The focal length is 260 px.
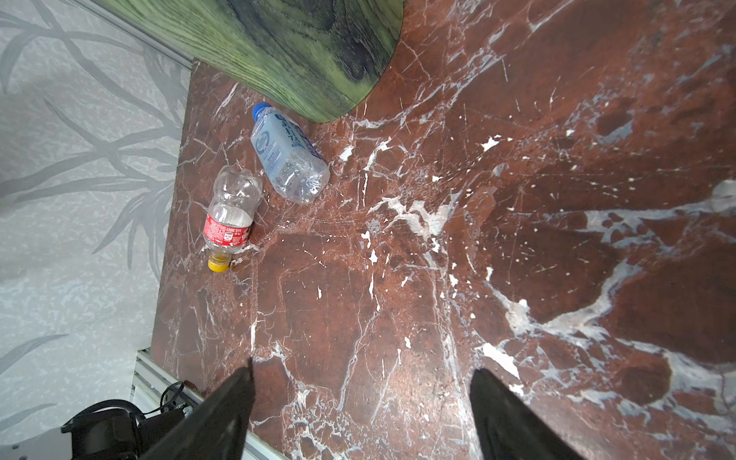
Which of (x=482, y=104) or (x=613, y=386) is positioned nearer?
(x=613, y=386)

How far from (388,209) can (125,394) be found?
773 mm

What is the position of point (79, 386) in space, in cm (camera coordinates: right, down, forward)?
(-59.6, 30.8, 54.9)

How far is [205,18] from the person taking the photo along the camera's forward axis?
19.1cm

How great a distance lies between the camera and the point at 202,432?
0.065 metres

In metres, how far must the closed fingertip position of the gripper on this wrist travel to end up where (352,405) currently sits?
0.199

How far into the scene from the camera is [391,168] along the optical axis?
0.885 feet

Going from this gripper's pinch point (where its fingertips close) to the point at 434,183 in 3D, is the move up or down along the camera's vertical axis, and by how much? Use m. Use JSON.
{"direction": "up", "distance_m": 0.092}

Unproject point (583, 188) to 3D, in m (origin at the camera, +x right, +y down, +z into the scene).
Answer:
(0.153, -0.028, 0.177)

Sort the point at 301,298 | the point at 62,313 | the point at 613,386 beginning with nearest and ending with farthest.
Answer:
the point at 613,386
the point at 301,298
the point at 62,313

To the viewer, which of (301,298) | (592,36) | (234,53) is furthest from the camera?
(301,298)

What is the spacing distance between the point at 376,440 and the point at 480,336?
13.6cm

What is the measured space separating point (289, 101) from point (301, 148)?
50mm

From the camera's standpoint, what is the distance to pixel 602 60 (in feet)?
0.589

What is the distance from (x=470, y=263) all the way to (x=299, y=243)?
0.690 ft

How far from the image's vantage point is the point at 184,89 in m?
0.728

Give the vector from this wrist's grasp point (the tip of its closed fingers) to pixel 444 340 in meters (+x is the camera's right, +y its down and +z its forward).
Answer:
(0.072, 0.034, 0.121)

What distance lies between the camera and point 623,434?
15.0 centimetres

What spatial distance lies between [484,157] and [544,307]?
117 millimetres

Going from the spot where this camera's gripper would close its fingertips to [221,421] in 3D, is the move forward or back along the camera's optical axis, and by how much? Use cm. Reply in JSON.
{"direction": "back", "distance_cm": 2.2}

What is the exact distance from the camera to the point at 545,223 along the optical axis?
18.6cm

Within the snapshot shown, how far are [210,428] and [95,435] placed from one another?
0.435 meters

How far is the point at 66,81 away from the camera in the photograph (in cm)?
55.1

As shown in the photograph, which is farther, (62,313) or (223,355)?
(62,313)

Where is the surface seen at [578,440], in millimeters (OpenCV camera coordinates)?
(137, 121, 161)

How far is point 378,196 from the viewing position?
10.83 inches
